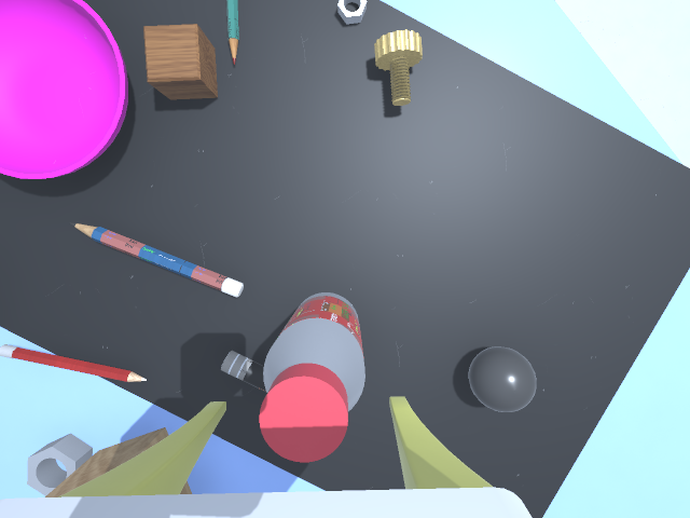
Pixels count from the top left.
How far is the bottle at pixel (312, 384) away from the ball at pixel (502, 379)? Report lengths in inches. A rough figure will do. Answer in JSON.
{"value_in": 6}
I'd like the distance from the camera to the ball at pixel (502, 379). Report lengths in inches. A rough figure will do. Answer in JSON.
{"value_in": 9}
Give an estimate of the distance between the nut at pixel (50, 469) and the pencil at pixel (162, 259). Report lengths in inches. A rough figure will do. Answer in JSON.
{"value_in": 7}
